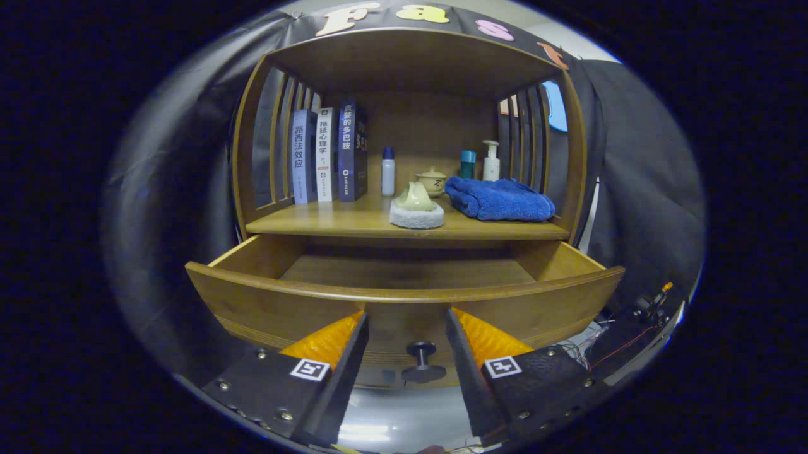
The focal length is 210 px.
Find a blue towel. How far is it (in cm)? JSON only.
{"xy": [500, 198], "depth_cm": 29.9}
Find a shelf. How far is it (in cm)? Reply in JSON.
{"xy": [353, 222], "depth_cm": 28.5}
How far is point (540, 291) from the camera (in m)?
0.134
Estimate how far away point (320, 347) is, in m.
0.086
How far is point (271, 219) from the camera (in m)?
0.289
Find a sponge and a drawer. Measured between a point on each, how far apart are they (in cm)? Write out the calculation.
Sponge: pixel (417, 217), depth ~ 25.7 cm
Drawer: pixel (404, 296), depth ~ 13.2 cm
Difference in the image plane ~ 7.4 cm
Depth difference = 25.7 - 13.2 = 12.5 cm
Straight-line distance = sqrt(difference in the image plane**2 + depth difference**2) = sqrt(7.4**2 + 12.5**2) = 14.5 cm
